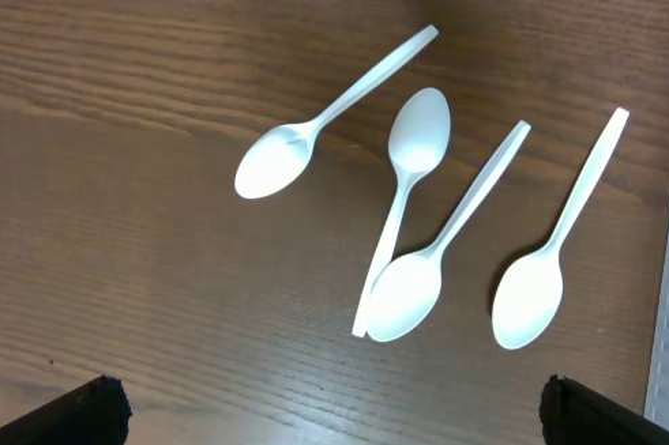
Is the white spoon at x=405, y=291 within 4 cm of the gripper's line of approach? nope
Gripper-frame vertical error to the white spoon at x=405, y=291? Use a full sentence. The up/down move of the end effector in its own frame that lines it up with the white spoon at x=405, y=291 is 7.6 cm down.
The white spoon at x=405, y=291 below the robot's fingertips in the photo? Nope.
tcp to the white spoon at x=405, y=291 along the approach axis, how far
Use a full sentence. In the pointing direction, the distance still to close between the jaws and the white spoon at x=405, y=291 is 16.6 cm.
